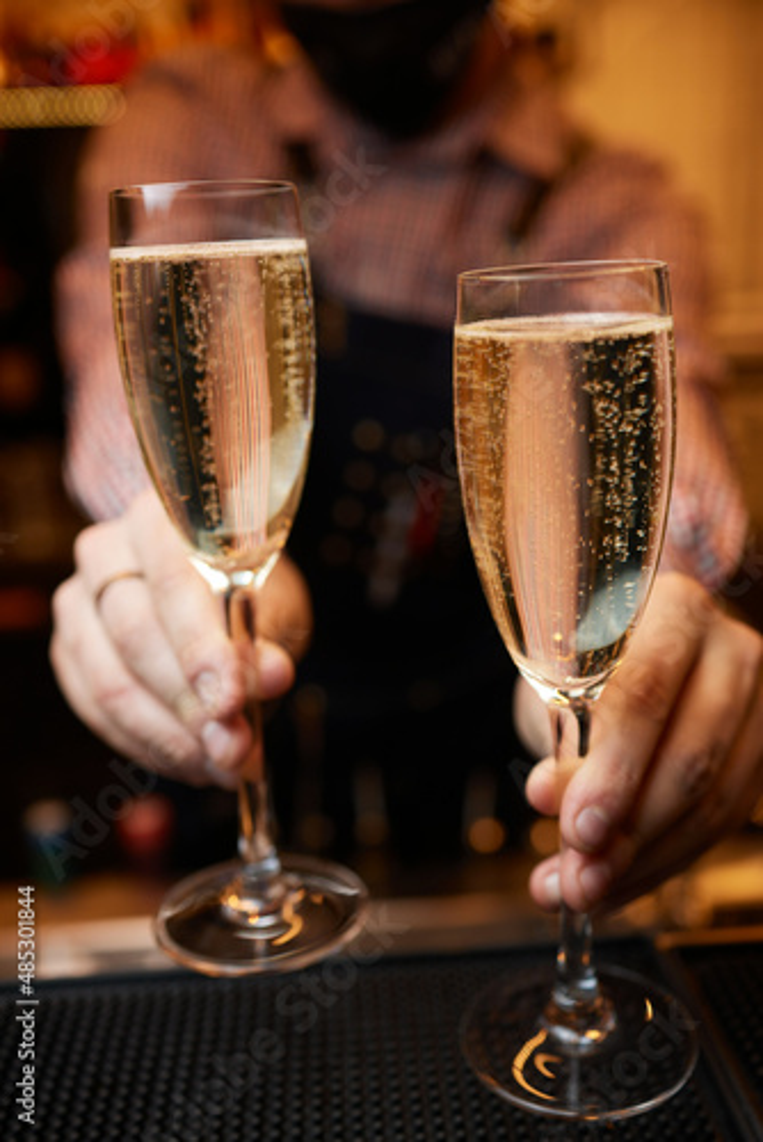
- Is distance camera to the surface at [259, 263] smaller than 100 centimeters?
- yes
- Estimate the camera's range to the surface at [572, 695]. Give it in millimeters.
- 490 millimeters
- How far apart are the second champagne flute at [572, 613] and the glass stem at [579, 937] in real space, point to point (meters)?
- 0.100 meters
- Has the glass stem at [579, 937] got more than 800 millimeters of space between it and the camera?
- no
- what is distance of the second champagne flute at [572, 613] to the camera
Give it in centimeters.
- 47.8 centimeters
